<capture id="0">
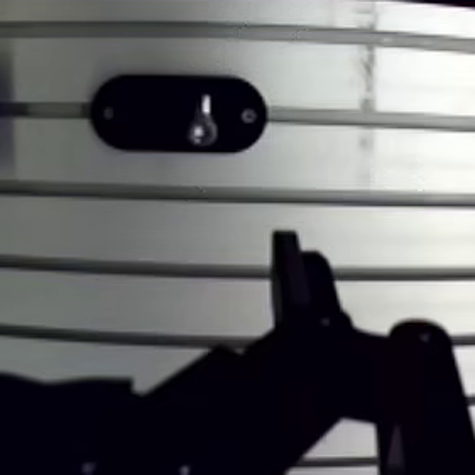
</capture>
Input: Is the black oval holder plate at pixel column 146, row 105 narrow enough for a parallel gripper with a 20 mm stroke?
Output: nope
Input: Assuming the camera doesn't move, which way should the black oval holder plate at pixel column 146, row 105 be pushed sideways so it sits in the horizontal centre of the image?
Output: right
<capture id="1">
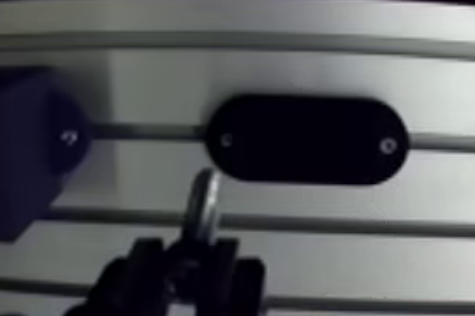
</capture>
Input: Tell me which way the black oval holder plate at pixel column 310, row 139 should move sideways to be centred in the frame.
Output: left
